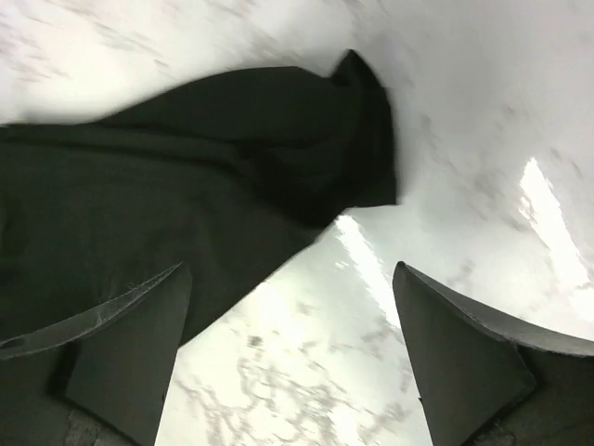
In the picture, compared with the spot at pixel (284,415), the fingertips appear higher.
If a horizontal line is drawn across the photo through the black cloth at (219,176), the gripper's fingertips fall below it.
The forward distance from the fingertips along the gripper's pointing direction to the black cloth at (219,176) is 3.0 in.
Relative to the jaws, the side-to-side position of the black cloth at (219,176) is 1.6 in to the left.
